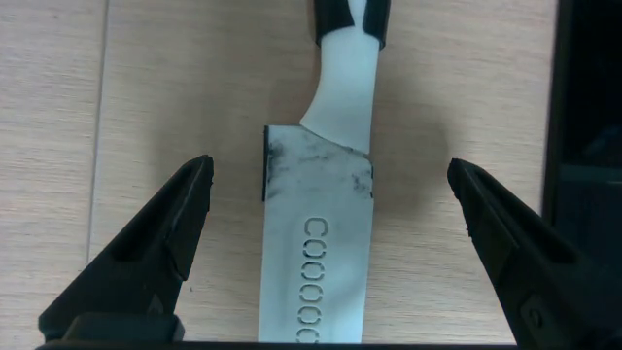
how far away is the spot at pixel (x=518, y=73) from the camera in this shot
[millimeters] Number only. Answer: 152
How far does the spot at pixel (x=344, y=97) sit from the knife seen at (x=316, y=228)? [millimeters] Number only. Answer: 56
Is the spot at pixel (x=116, y=248) set back farther from the camera than the knife seen at (x=316, y=228)? (yes/no) Answer: No.
